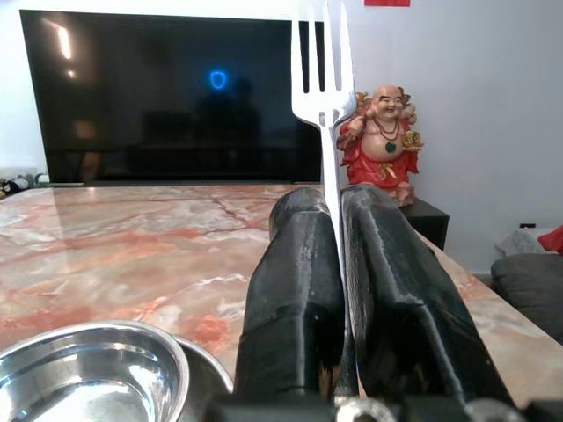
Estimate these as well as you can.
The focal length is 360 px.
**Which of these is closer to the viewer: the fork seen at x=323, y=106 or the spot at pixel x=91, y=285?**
The fork seen at x=323, y=106.

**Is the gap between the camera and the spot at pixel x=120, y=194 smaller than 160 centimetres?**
Yep.

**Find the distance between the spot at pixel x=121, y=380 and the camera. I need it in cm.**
Somewhere near 25.1 centimetres.

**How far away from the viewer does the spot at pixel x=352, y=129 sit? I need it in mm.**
1286 millimetres from the camera.

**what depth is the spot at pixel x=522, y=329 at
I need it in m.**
0.369 metres, roughly.

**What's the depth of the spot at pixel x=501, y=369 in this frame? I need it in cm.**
About 31.1 centimetres from the camera.

